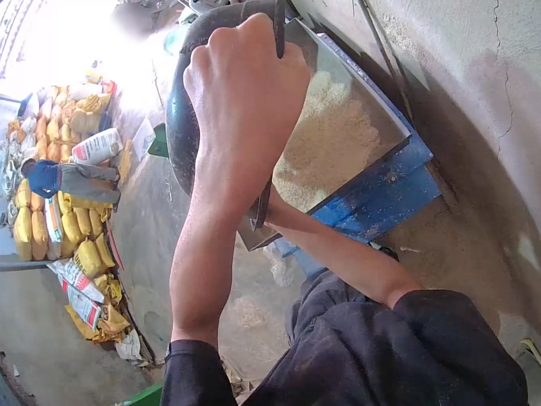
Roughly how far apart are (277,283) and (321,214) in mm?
1100

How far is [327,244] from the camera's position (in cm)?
39.9

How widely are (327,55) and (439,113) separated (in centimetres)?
62.7

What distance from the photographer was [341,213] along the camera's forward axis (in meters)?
0.735

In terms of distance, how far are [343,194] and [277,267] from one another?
1.120 metres

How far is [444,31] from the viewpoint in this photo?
380 millimetres

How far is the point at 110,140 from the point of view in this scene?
9.472ft

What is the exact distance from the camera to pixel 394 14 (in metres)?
0.527

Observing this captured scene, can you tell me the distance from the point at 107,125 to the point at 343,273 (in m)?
4.121

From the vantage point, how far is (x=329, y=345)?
0.290 metres

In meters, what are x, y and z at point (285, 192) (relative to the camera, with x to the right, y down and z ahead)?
(0.037, -0.024, 0.588)

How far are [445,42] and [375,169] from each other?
445mm

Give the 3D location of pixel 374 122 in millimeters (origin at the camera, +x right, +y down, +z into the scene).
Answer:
(248, -198, 531)

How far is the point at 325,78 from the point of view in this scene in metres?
0.584

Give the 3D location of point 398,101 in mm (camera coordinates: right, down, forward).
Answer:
(633, -523, 1030)

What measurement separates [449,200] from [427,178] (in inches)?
31.81

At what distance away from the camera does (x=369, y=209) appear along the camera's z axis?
0.695 metres

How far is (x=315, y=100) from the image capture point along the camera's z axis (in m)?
0.588
